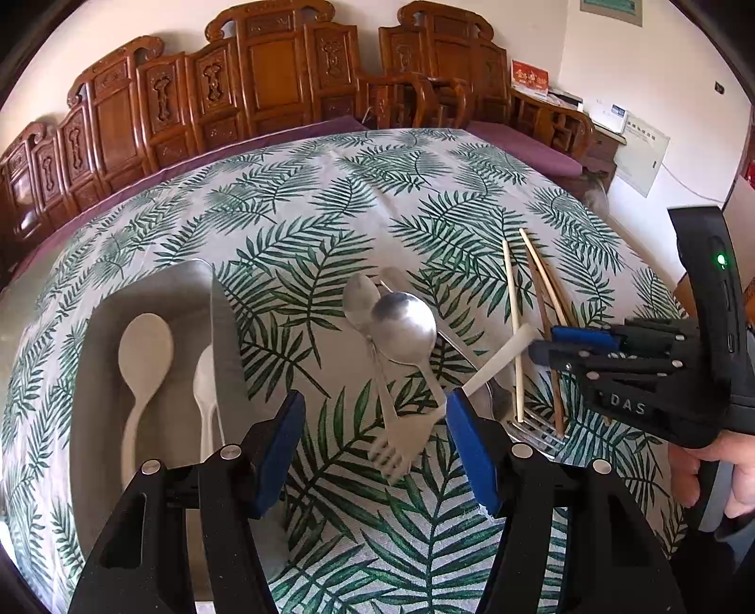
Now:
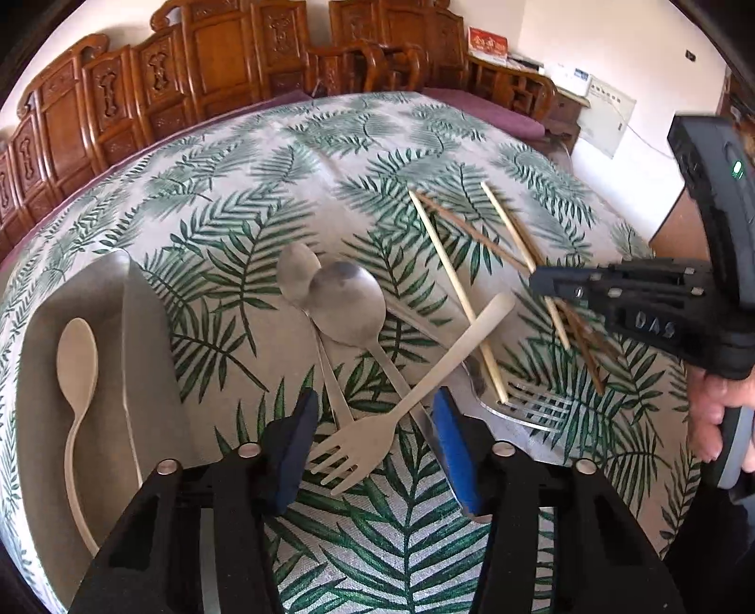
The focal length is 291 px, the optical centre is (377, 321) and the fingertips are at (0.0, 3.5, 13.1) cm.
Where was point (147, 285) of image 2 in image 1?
[224, 295]
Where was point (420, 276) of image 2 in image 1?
[462, 312]
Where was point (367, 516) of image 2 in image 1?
[403, 506]
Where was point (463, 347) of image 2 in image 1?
[489, 370]
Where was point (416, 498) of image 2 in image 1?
[445, 494]
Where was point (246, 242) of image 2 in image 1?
[312, 267]
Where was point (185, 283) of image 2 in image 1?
[253, 297]
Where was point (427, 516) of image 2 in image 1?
[452, 510]
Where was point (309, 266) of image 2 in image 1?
[371, 296]
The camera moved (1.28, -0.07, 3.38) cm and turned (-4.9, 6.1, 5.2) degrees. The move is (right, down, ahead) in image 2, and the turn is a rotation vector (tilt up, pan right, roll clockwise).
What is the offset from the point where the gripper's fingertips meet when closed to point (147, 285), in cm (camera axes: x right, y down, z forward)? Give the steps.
In image 1: (224, 295)
Lens distortion: too large to triangulate
Estimated depth ≈ 14.0 cm
Right of the camera ≈ -14.4 cm
Down from the camera ≈ -2.3 cm
Offset = (right, down, depth) - fingertips = (-14.4, -2.3, 14.0) - (0.0, 3.5, 13.1) = (-14.4, -5.8, 0.9) cm
Would closing now pinch that exact spot? no
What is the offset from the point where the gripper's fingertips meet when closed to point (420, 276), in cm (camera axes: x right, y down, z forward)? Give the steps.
In image 1: (462, 312)
Lens distortion: small
Corrected for the turn = (462, 312) rotated by (4.9, -6.1, -5.2) degrees = (428, 281)
Shift in x = 428 - 420 = 8 px, too small to triangulate
Estimated depth ≈ 19.1 cm
Right of the camera = (x - centre x) · depth / focal length = (420 - 377) · 19.1 / 291 = 2.8 cm
Down from the camera = (y - centre y) · depth / focal length = (276 - 321) · 19.1 / 291 = -3.0 cm
Offset = (right, down, depth) - fingertips = (2.8, -3.0, 19.1) - (0.0, 3.5, 13.1) = (2.8, -6.5, 6.0) cm
Would closing now pinch that exact spot? no
